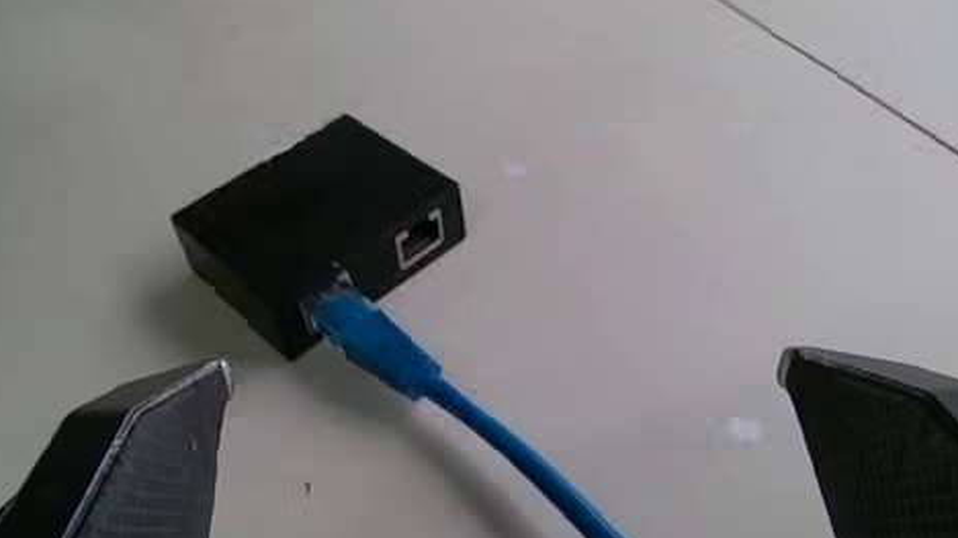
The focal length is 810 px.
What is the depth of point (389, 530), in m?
0.15
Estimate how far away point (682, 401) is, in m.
0.15
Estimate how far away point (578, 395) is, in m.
0.16
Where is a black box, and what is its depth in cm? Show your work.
Pixel: (342, 207)
Edges: (221, 295), (416, 159)
Span in the image = sqrt((416 - 221)**2 + (295 - 159)**2) = 238 px
Physical span ~ 5.6 cm
Distance = focal length * physical span / span in the image = 810 * 5.6 / 238 = 19.1 cm
